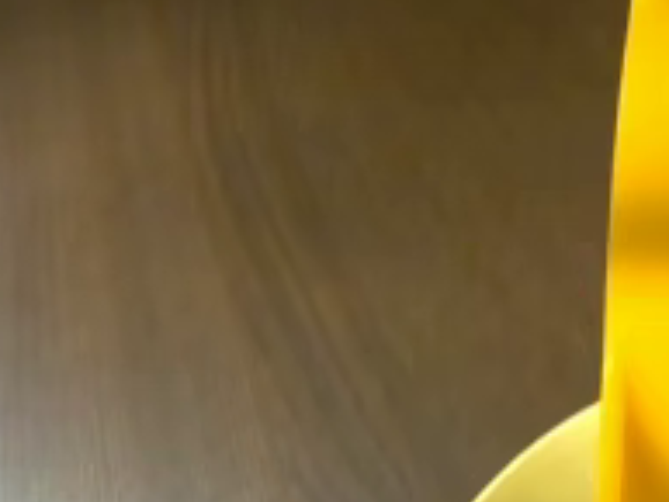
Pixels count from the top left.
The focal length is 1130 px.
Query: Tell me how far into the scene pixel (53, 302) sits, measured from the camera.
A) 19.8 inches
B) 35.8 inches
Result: A) 19.8 inches
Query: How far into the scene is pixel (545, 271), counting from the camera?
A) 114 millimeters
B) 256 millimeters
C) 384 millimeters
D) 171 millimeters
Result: C) 384 millimeters
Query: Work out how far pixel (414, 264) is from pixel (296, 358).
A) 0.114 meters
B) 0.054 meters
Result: B) 0.054 meters
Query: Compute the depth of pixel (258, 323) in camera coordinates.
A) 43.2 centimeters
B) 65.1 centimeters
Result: A) 43.2 centimeters
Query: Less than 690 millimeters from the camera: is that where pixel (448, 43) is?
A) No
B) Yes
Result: B) Yes
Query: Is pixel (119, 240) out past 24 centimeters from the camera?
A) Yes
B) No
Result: A) Yes
